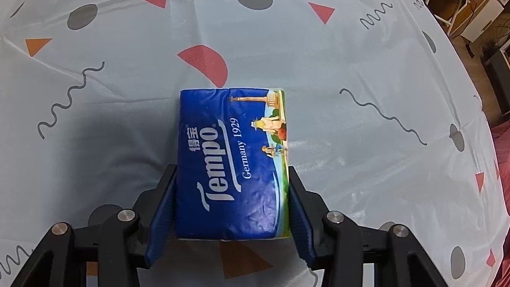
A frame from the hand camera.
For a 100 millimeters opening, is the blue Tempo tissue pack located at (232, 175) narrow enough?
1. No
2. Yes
2
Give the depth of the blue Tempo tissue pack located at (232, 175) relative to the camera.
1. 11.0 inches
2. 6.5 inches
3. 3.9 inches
3
